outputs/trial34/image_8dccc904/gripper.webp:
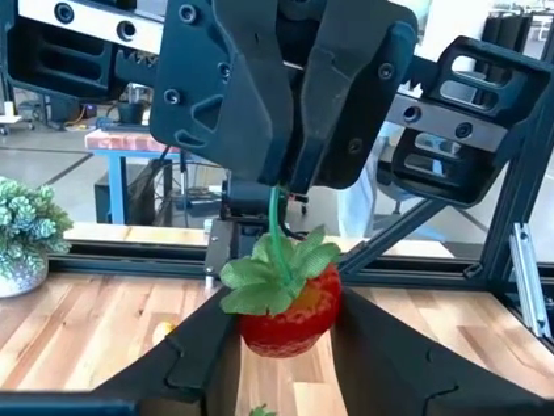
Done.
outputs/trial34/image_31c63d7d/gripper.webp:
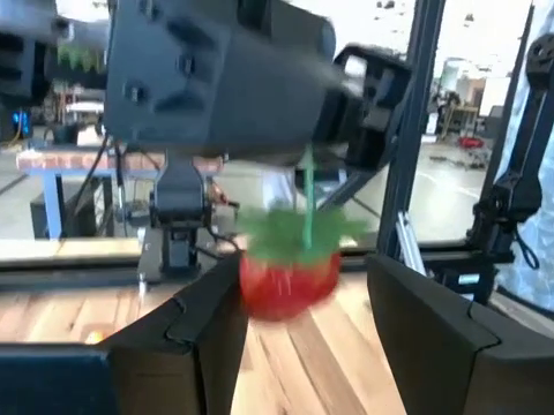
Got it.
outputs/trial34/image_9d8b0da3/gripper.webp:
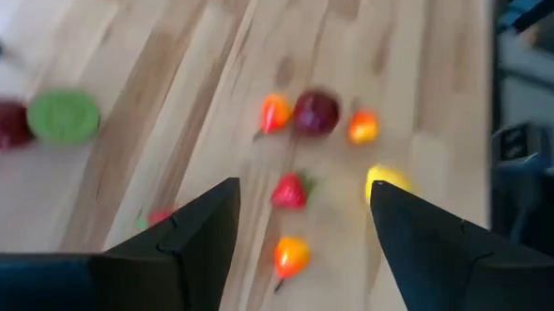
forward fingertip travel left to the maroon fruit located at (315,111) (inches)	7
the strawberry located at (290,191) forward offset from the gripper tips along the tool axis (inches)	6
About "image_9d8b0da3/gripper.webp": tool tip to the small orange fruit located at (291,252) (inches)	6
